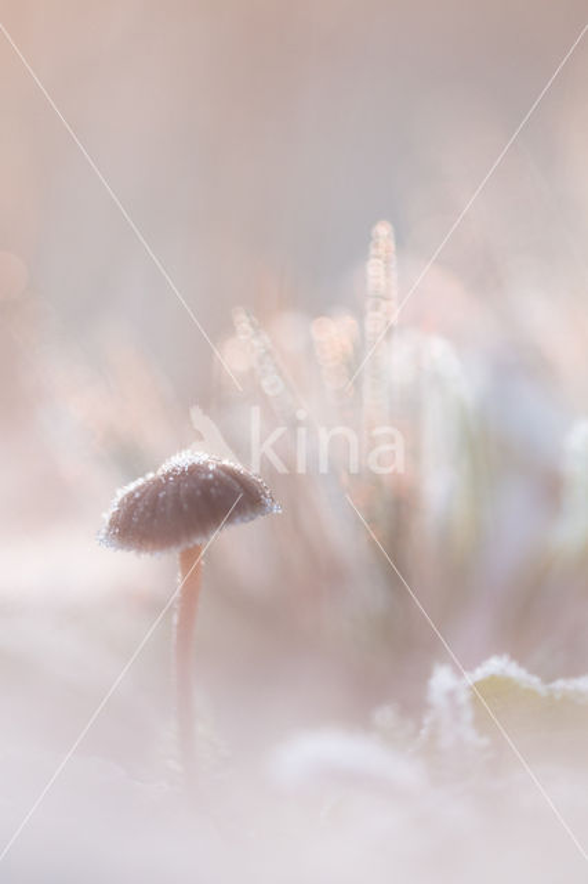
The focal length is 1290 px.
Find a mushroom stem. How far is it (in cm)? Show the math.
Pixel: (185, 654)
Edge pixels: (188, 549), (188, 778)
Apparent size = 778 − 549 = 229 px
Physical size ≈ 2.4 cm
Depth = focal length × physical size ÷ apparent size = 1290 × 2.4 ÷ 229 = 13.5 cm
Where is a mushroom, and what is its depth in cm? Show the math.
Pixel: (188, 533)
Edge pixels: (185, 771), (191, 450)
Apparent size = √((191 − 185)² + (771 − 450)²) = 321 px
Physical size ≈ 3.3 cm
Depth = focal length × physical size ÷ apparent size = 1290 × 3.3 ÷ 321 = 13.3 cm
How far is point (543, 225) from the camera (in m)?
0.175
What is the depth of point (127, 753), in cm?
14.7
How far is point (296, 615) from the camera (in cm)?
16.4
